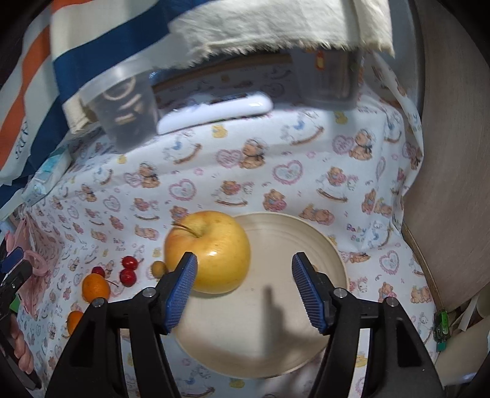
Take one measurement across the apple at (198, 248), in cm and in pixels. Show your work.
True span ≈ 8.7 cm
Opposite edges: (165, 237), (249, 266)
Apparent span = √((249 − 165)² + (266 − 237)²) = 89 px
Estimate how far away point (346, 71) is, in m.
0.132
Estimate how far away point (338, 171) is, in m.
0.204
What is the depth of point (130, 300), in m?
0.064
